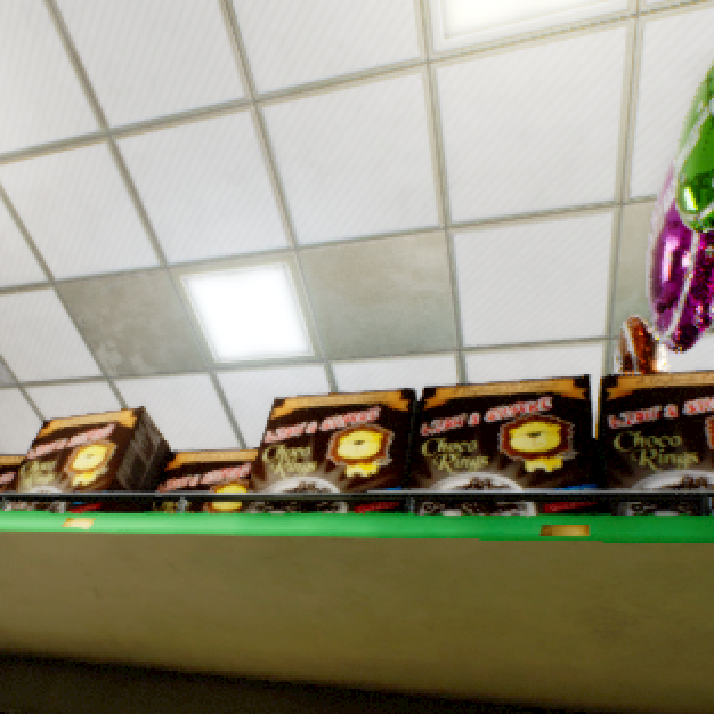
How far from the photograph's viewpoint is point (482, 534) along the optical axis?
1.19m

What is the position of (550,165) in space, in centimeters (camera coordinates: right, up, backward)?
(93, 91, -418)

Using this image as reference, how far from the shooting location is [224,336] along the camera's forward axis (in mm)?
5181

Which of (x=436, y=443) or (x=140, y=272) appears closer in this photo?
(x=436, y=443)

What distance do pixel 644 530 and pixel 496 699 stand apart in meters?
0.64

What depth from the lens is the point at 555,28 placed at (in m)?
3.77

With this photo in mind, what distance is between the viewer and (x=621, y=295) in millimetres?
4619

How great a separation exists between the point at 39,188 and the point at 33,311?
1.06m

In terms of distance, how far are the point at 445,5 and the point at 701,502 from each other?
308 cm

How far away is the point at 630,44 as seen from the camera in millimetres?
3793

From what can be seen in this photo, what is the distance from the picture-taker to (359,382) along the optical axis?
5.30m

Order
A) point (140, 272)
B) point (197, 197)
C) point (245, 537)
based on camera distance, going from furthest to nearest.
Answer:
1. point (140, 272)
2. point (197, 197)
3. point (245, 537)

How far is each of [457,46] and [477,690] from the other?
3136 mm

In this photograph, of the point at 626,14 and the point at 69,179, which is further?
the point at 69,179

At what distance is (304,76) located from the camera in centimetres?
400

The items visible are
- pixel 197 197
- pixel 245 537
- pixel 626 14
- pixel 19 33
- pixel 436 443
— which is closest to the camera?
pixel 245 537

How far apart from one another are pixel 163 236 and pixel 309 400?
11.0 feet

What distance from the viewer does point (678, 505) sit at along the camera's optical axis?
1.27m

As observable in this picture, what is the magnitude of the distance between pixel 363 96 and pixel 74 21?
1.53m

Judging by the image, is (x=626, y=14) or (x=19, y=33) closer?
(x=626, y=14)

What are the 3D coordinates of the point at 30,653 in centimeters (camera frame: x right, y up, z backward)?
(-92, -83, -183)

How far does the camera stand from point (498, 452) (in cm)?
142

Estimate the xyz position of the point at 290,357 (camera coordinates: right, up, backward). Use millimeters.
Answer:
(-490, -27, -5229)
